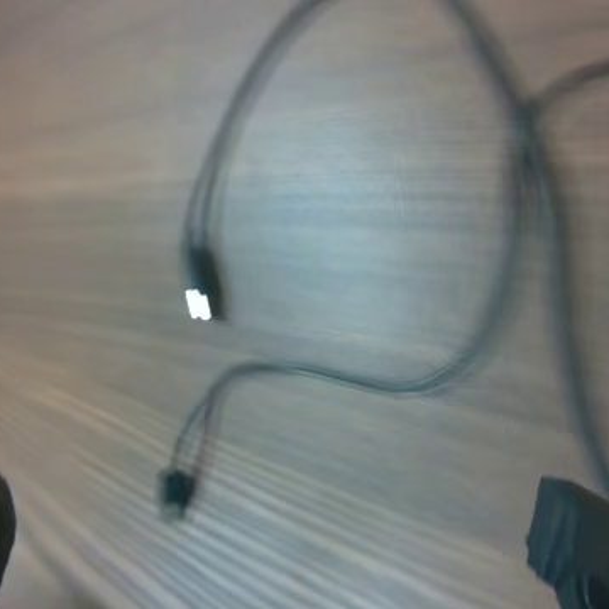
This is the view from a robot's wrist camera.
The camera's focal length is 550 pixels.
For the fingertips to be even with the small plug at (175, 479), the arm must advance 154 mm.
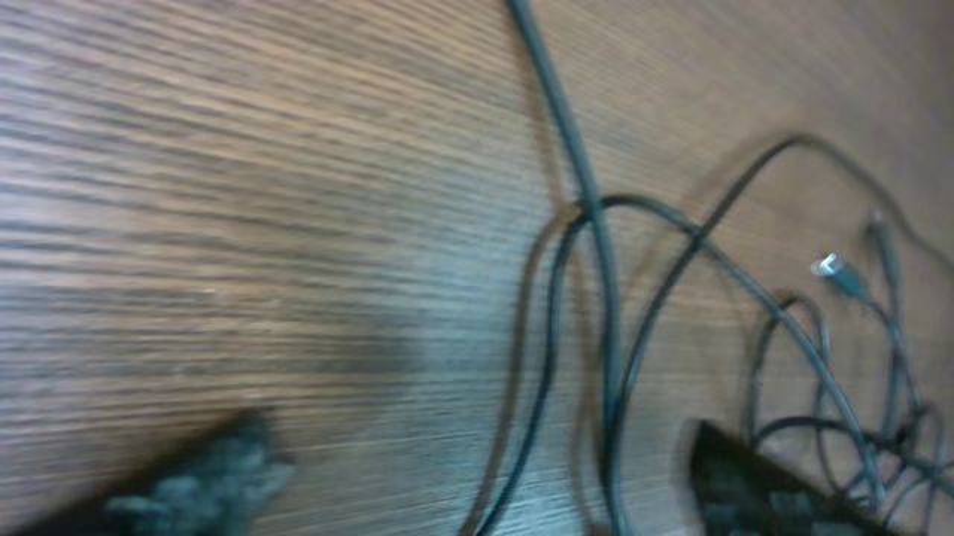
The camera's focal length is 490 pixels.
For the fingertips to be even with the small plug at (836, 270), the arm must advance 144 mm.
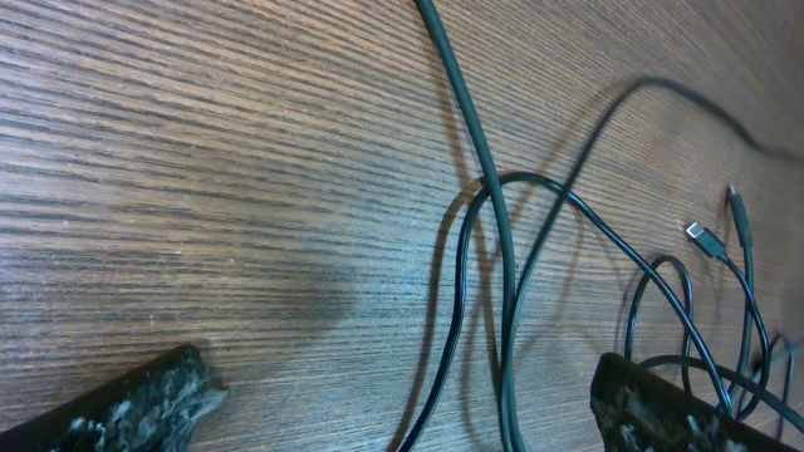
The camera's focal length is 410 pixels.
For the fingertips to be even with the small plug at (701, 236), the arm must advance 143 mm.
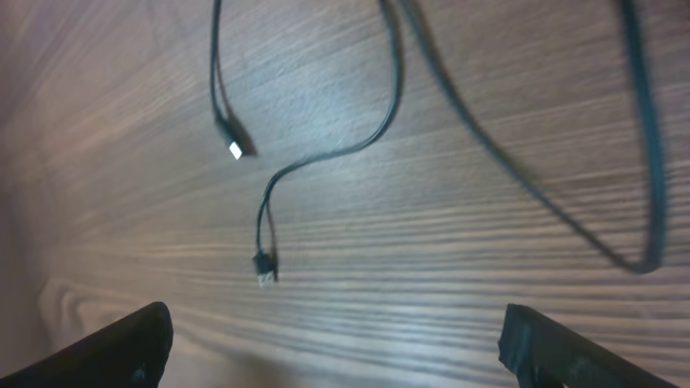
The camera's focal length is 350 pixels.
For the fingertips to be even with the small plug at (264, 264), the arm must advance 175 mm.
